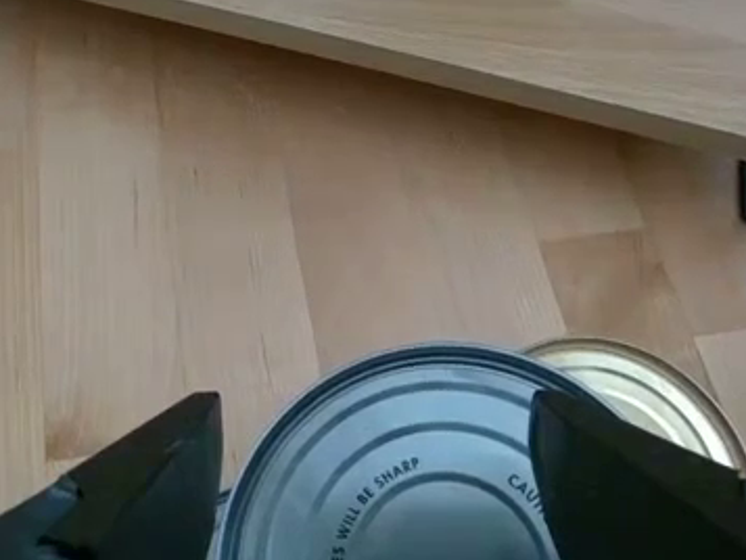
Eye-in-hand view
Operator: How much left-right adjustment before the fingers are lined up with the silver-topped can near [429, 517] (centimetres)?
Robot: Right by 1.2 cm.
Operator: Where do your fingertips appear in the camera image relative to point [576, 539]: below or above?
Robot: Above.
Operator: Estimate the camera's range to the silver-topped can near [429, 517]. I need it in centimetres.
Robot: ~13.0 cm.
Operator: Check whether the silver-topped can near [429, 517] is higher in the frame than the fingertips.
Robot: No.
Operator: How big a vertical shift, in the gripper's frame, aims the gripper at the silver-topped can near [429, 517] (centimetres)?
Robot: Down by 2.8 cm.
